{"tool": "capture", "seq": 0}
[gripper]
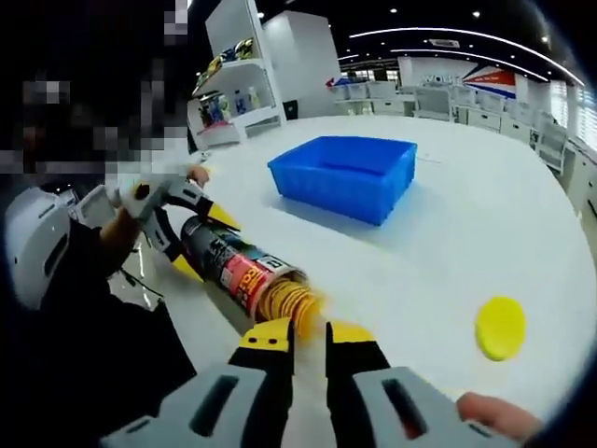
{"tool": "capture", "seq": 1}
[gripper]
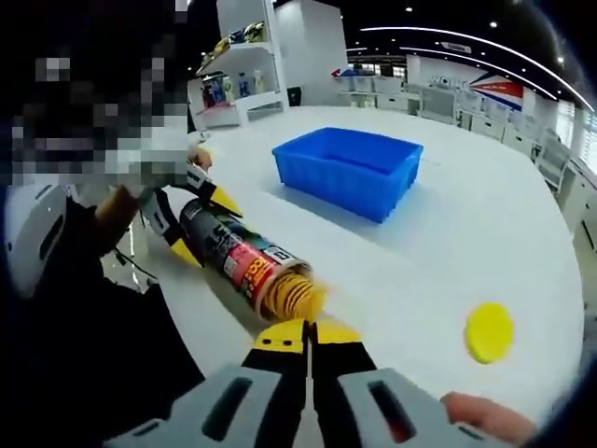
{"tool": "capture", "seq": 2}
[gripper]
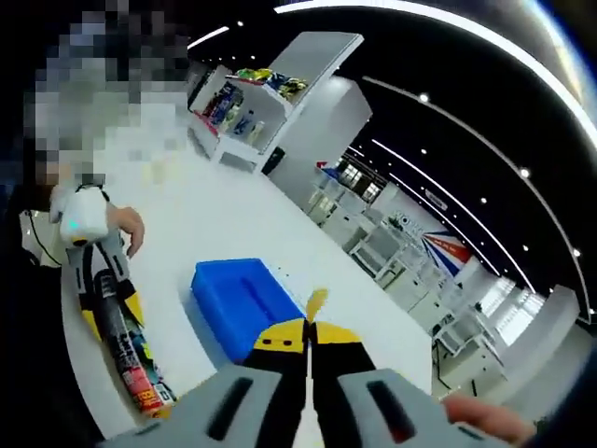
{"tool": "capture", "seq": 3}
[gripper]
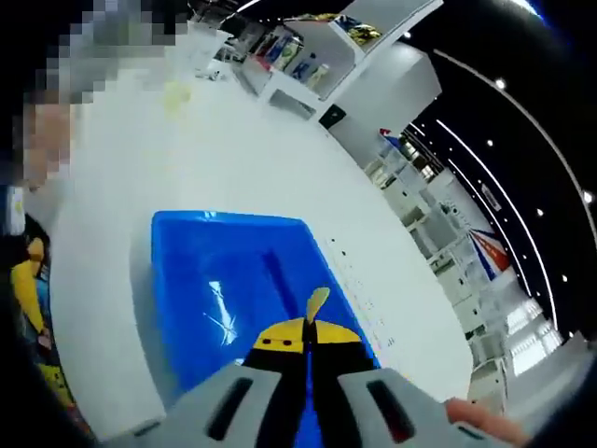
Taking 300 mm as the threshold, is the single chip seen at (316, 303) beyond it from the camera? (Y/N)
N
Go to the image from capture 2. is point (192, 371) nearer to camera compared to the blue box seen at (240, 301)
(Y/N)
Y
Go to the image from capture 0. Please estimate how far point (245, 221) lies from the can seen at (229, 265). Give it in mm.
190 mm
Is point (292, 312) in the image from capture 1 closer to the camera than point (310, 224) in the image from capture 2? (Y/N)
Y
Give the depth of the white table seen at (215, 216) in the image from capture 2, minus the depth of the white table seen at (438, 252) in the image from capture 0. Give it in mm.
410 mm
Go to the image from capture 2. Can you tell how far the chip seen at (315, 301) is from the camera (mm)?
122 mm
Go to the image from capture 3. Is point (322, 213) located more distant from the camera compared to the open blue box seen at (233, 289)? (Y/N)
Y
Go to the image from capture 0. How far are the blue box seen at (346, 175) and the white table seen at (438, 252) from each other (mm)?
153 mm
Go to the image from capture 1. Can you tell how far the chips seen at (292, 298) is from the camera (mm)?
147 mm
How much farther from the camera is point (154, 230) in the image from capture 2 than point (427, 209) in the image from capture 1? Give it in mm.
98 mm
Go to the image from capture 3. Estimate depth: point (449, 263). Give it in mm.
1765 mm
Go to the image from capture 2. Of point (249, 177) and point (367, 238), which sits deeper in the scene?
point (367, 238)
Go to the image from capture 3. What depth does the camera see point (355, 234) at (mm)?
469 mm
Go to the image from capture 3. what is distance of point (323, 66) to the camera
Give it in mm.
815 mm
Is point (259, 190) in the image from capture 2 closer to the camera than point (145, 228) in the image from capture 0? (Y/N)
N
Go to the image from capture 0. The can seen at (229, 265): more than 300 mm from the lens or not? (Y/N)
N
